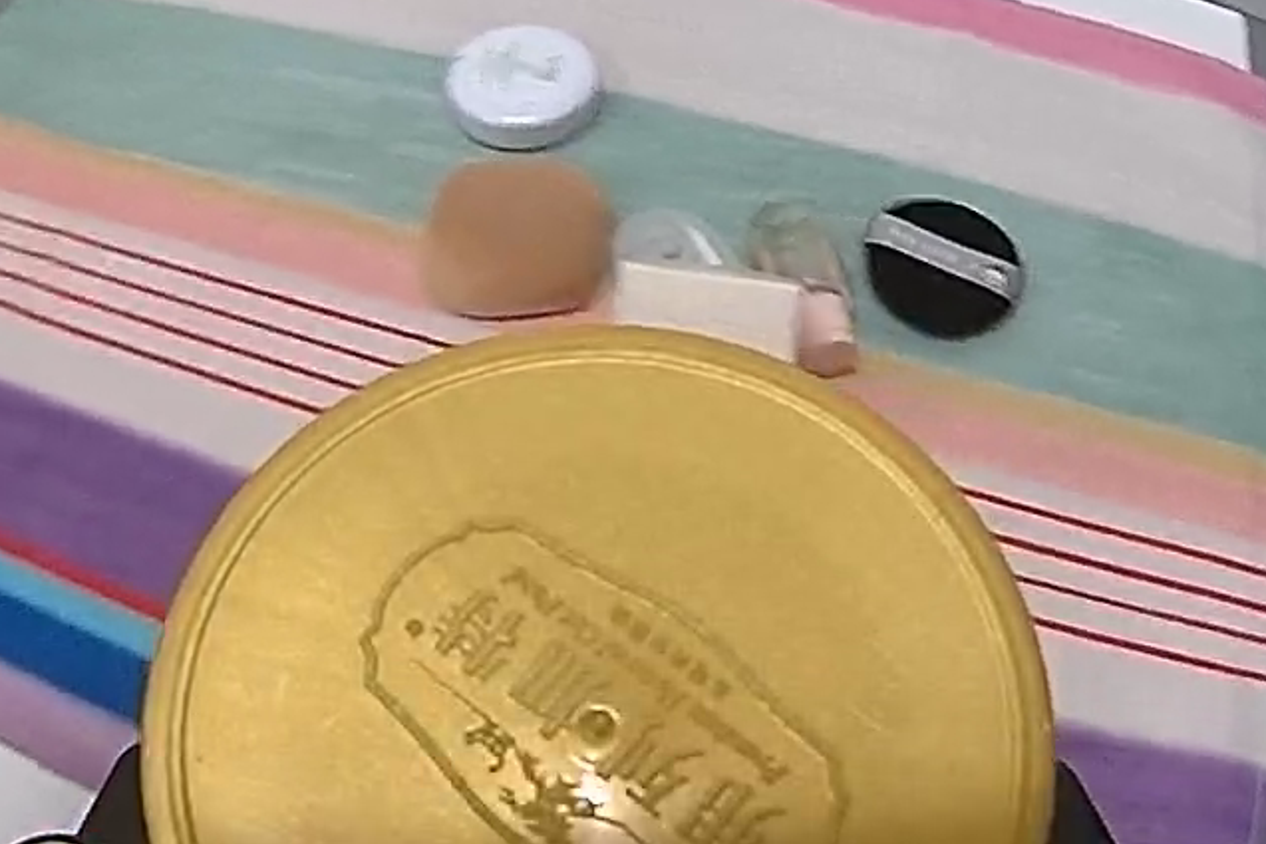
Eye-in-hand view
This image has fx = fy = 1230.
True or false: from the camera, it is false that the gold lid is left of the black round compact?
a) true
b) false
b) false
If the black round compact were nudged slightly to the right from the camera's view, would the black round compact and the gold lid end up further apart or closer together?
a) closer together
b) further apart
b) further apart
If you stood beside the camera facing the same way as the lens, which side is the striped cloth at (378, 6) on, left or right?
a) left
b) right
a) left
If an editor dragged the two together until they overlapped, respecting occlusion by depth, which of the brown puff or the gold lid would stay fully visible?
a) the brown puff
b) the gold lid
b) the gold lid
